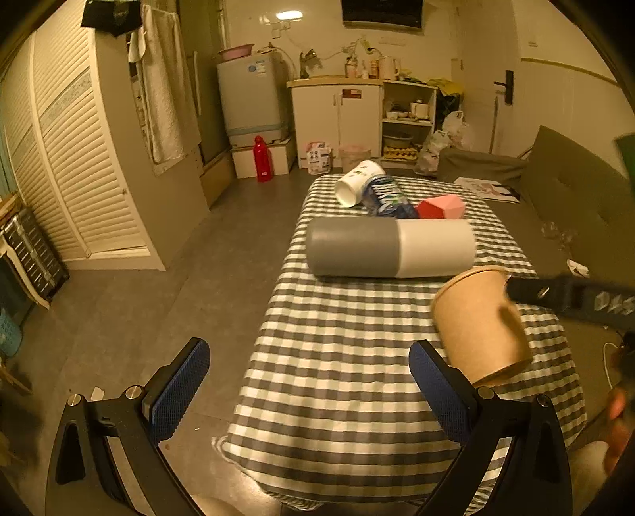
Q1. Is pixel (x=235, y=95) at less than 60 centimeters from the camera? (yes/no)
A1. No

Q2. Is pixel (x=268, y=184) at less than 100 centimeters from the camera? (yes/no)
A2. No

Q3. Is pixel (x=507, y=346) at less than 30 centimeters from the camera? (yes/no)
A3. Yes

Q4. Is pixel (x=470, y=182) at less than 50 centimeters from the camera? (yes/no)
A4. No

Q5. Is pixel (x=312, y=321) at less than 10 centimeters from the camera? (yes/no)
A5. No

Q6. Is pixel (x=207, y=110) at less than 70 centimeters from the camera? (yes/no)
A6. No

Q7. Distance between pixel (x=470, y=182) and pixel (x=312, y=321) please
[cm]
A7. 117.5 centimeters

Q8. depth of pixel (x=228, y=368)
[cm]
A8. 74.1 centimeters

